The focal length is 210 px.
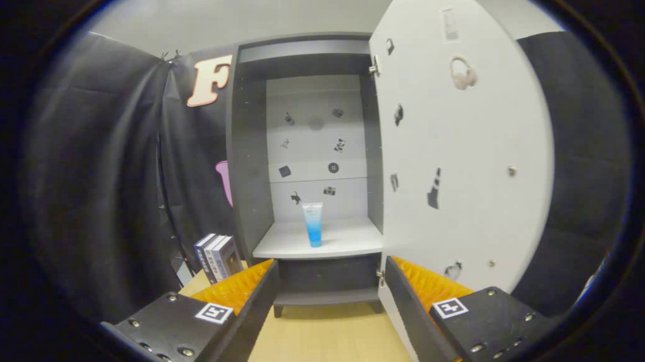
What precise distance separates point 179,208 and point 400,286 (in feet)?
3.387

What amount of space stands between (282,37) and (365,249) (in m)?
0.640

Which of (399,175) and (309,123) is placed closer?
(399,175)

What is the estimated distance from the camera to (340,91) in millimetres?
684

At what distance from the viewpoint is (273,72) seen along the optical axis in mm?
557

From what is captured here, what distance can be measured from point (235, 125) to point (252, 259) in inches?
14.29

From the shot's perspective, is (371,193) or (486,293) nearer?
(486,293)

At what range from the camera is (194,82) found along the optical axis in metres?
0.753

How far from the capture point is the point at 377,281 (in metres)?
0.556

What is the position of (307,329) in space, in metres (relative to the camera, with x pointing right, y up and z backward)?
(-0.057, -0.530, -0.476)

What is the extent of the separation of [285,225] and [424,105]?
0.581 m

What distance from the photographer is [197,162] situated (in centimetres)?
81.6

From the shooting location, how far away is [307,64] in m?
0.506

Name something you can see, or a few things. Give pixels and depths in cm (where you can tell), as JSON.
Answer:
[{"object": "cabinet shelf", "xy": [328, 241], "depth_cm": 52.9}, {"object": "door", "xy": [466, 155]}]

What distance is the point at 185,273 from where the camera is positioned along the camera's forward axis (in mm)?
828

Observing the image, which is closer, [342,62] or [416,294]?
[416,294]

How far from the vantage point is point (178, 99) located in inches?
30.07

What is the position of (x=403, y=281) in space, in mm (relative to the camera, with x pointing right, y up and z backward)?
(48, -70, -103)
